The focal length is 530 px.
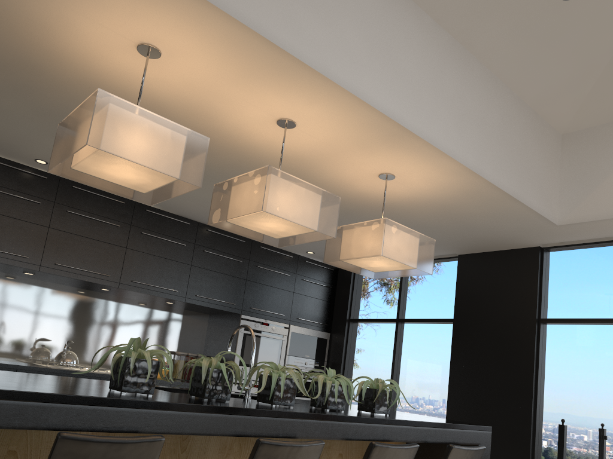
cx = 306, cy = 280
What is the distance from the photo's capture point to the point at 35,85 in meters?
3.17

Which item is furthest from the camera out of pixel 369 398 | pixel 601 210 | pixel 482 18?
pixel 601 210

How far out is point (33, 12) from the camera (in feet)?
8.12

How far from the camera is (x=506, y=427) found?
4.88 m

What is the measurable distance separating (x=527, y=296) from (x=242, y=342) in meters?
3.02

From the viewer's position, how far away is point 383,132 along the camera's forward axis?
126 inches

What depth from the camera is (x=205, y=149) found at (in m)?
2.52

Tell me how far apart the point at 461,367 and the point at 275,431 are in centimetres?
348

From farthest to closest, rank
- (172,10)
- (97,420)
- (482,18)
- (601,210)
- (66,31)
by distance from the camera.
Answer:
(601,210) > (482,18) > (66,31) > (172,10) > (97,420)

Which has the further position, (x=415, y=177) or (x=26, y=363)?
(x=26, y=363)

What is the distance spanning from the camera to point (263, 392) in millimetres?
2704

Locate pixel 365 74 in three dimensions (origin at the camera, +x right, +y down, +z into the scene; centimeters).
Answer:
(32, -113, 289)

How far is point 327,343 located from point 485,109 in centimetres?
383

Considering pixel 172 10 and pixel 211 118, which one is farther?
pixel 211 118

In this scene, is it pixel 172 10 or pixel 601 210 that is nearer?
pixel 172 10

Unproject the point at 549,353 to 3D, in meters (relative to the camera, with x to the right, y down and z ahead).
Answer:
(2.22, 0.67, 4.83)

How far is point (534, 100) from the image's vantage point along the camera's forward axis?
413 cm

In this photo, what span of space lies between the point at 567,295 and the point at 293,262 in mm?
3077

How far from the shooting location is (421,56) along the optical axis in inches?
128

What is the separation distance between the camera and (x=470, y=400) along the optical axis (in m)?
5.20

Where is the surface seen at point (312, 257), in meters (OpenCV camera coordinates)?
(0.08, -0.28, 6.69)

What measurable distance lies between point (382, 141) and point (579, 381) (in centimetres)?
288

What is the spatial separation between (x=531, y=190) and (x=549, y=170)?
392 mm
